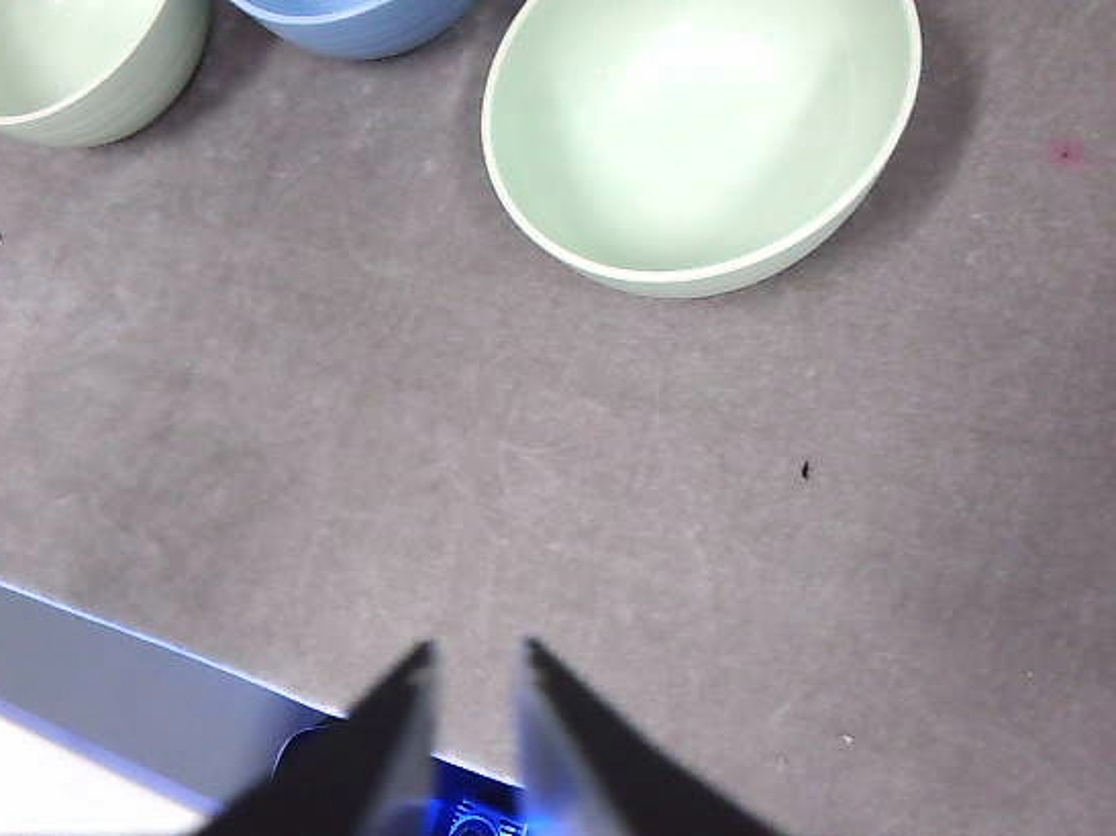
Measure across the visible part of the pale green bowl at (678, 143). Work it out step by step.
Real size ≈ 12.6 cm
Edges: (484, 148), (894, 148)
Size in pixels = 894 − 484 = 410 px
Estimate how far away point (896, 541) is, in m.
0.290
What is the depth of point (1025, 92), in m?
0.310
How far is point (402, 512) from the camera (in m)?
0.348
